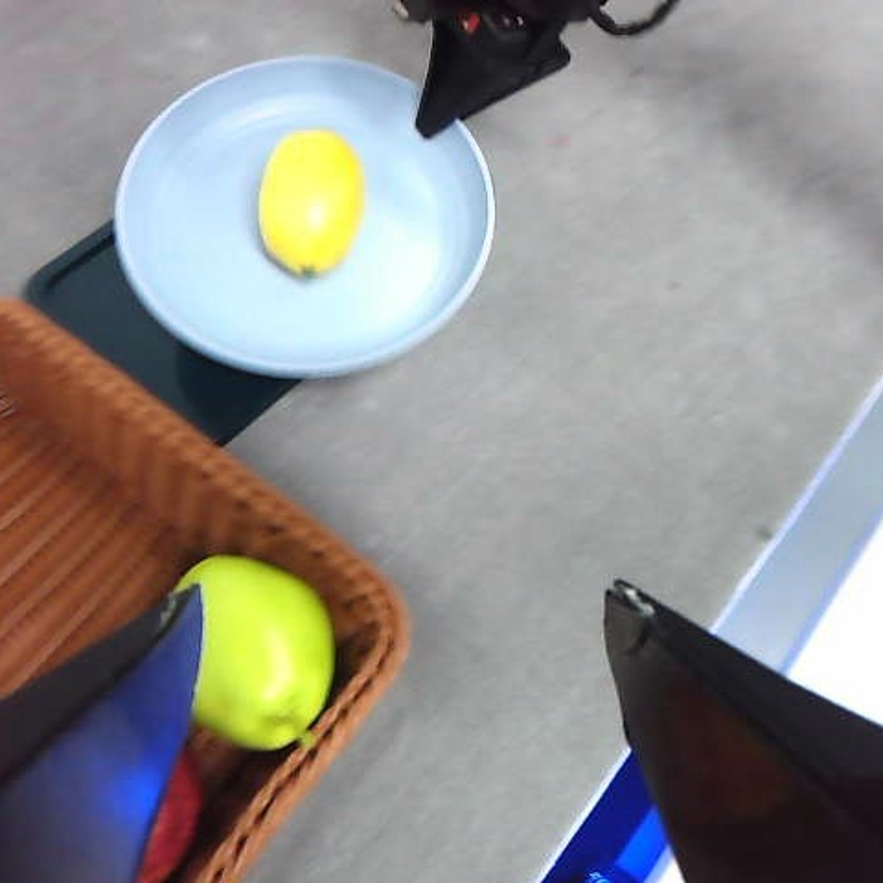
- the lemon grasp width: 6 centimetres.
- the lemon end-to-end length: 9 centimetres.
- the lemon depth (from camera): 47 centimetres.
